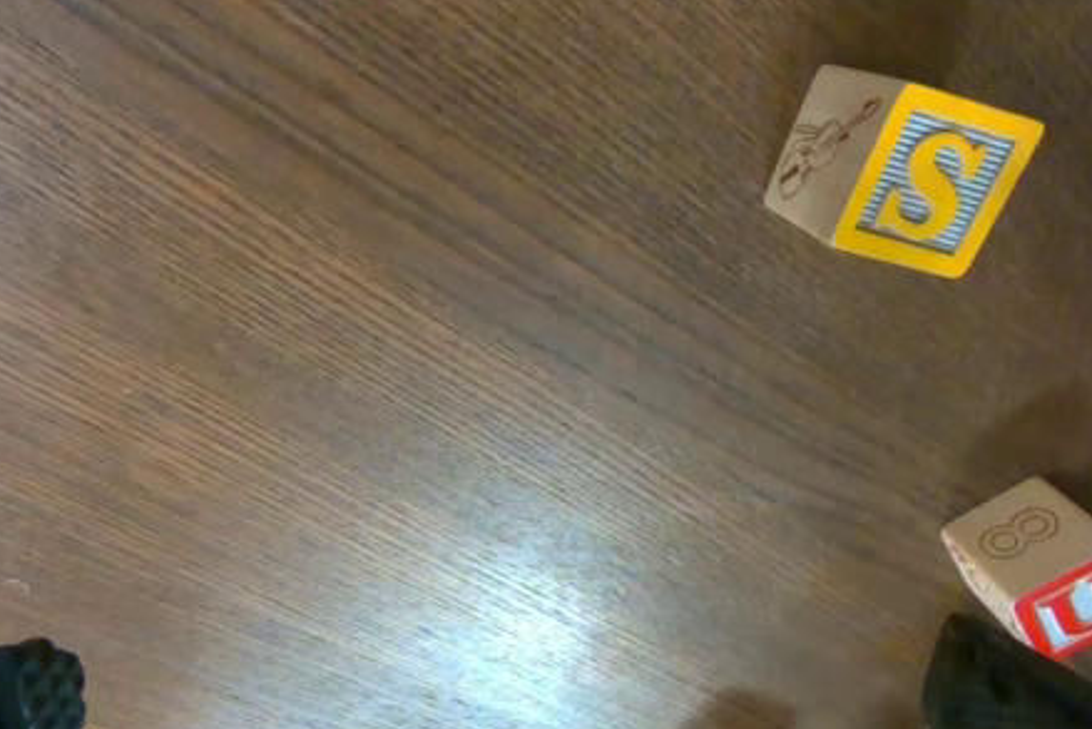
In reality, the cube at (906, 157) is 4.1 cm wide.
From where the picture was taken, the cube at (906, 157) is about 14.3 cm away.
